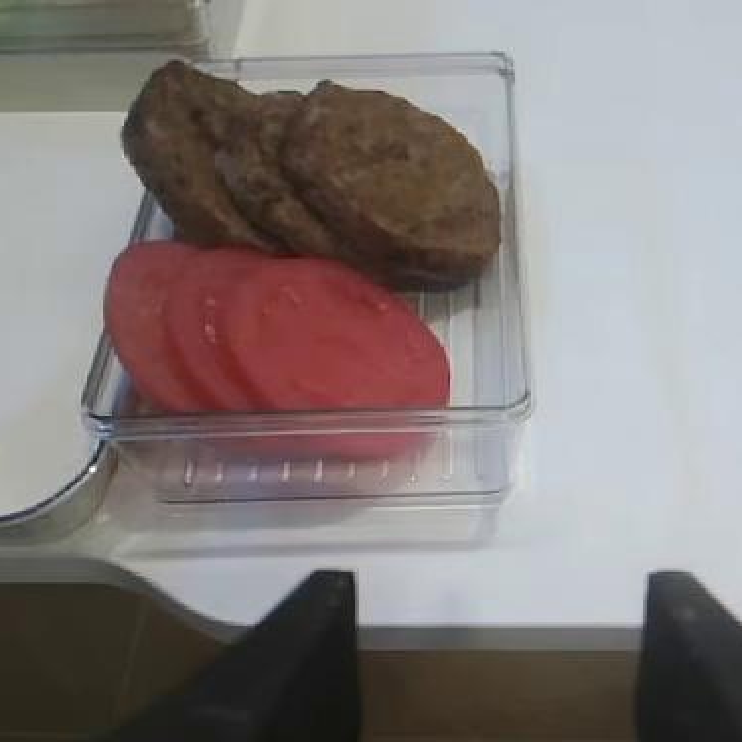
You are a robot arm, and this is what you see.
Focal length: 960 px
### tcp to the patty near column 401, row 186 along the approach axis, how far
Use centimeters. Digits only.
26.9

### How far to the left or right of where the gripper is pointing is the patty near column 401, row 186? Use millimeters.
left 37

